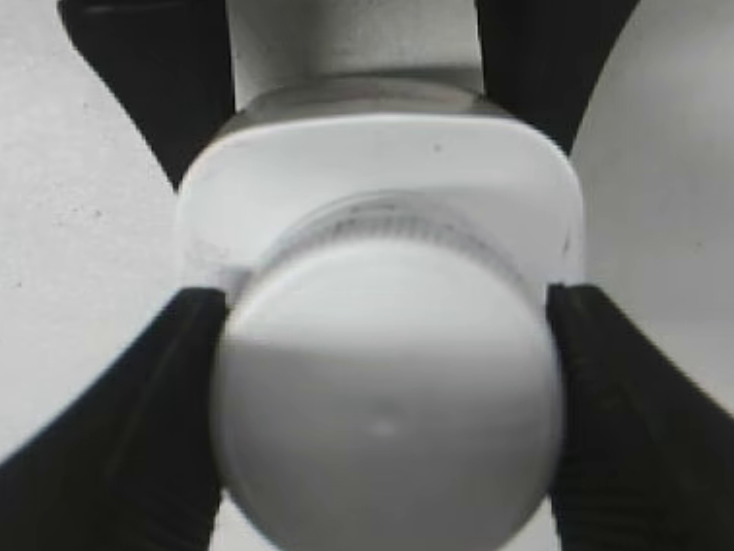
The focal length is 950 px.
[request] distance from fingertips to the white cap at pixel x=385, y=427?
[reply] 1.0 in
